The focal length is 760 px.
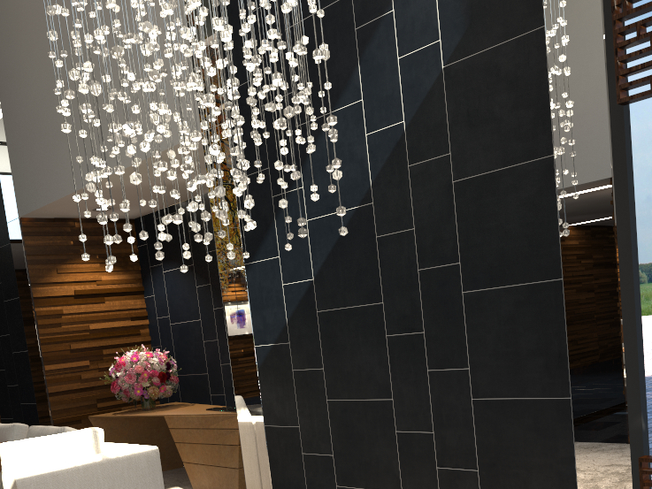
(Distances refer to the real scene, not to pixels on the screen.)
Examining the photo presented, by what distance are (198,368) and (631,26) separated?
5.71 m

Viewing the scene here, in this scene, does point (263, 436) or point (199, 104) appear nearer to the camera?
point (199, 104)

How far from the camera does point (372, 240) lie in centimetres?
447

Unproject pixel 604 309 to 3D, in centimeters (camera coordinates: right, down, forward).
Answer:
(125, 29, 346)

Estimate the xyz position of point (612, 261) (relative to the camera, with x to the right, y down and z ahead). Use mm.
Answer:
(1260, 78, 3442)

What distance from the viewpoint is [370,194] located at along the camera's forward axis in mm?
4473

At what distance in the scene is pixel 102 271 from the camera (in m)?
8.38

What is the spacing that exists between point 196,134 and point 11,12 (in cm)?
539

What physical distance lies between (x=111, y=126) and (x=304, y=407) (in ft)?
7.11

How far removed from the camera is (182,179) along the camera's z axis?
7011 millimetres

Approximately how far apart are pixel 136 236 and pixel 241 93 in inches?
153

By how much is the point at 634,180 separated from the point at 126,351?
628 centimetres

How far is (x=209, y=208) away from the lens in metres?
7.75

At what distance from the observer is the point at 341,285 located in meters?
4.64

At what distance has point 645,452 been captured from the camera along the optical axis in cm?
324

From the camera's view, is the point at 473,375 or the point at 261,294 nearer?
the point at 473,375

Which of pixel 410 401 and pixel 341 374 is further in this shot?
pixel 341 374

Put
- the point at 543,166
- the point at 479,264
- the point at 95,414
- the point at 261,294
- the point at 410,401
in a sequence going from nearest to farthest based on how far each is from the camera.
the point at 543,166, the point at 479,264, the point at 410,401, the point at 261,294, the point at 95,414

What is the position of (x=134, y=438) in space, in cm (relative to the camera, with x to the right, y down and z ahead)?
(-204, 202, 788)

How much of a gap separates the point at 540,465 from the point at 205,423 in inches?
141

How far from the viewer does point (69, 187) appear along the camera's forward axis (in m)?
7.06

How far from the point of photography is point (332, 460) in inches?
185

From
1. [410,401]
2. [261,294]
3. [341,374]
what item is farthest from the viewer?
[261,294]
